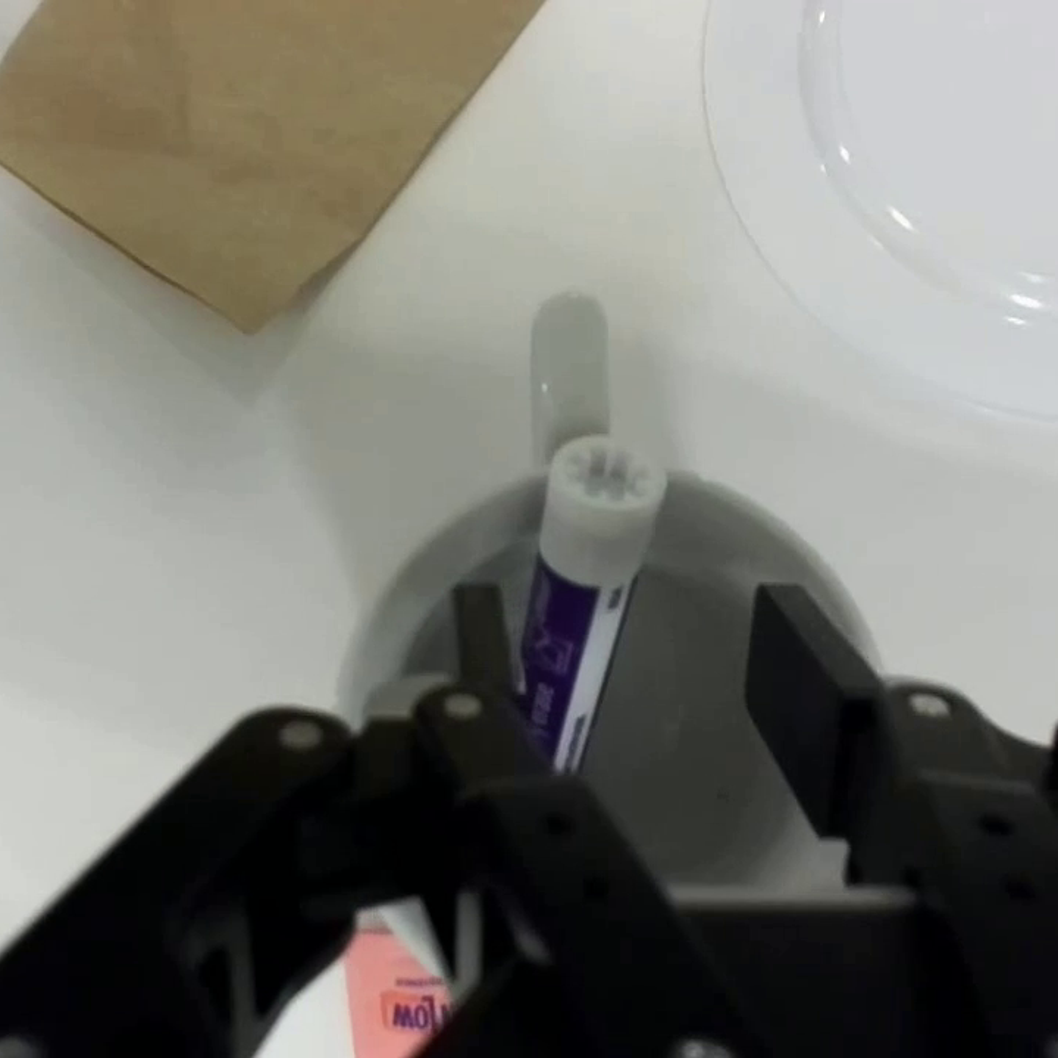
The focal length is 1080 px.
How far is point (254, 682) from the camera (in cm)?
27.8
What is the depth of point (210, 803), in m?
0.106
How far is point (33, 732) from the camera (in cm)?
27.8
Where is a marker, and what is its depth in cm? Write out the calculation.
Pixel: (606, 487)
Edge pixels: (532, 589), (624, 615)
Size in the image = sqrt((624 - 532)^2 + (615 - 589)^2) = 96 px
True size: about 1.6 cm
Distance from the camera = focal length * true size / size in the image = 1080 * 1.6 / 96 = 18.0 cm
